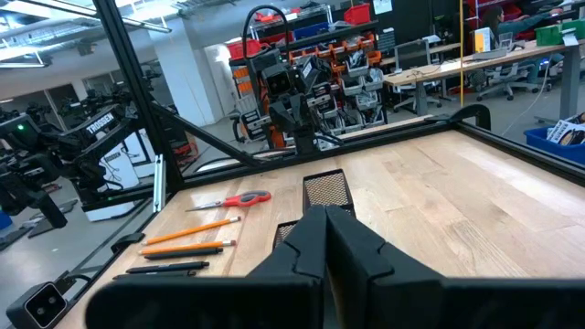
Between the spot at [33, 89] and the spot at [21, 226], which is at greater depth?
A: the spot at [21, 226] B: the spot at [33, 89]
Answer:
B
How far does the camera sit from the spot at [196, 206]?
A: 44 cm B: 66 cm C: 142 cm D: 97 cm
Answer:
B
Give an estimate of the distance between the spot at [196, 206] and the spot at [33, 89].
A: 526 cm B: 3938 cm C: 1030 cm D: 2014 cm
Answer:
A
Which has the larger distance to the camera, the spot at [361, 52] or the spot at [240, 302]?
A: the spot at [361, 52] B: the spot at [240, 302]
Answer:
A
